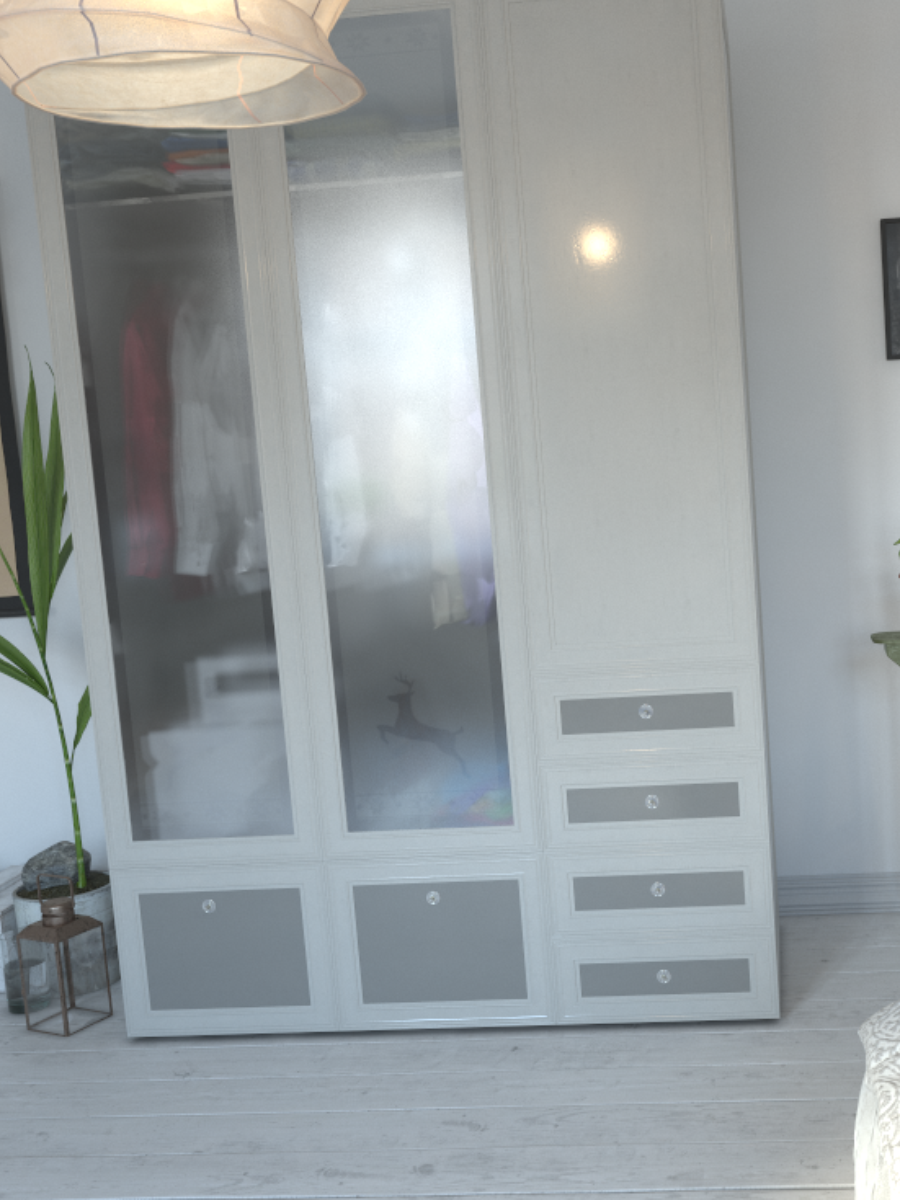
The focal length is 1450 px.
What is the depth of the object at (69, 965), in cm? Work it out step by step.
Endpoints: (69, 894), (69, 1036)
Actual span ~ 32.5 cm
Span in the image = 1036 - 894 = 142 px
Distance = focal length * actual span / span in the image = 1450 * 32.5 / 142 = 331.9 cm
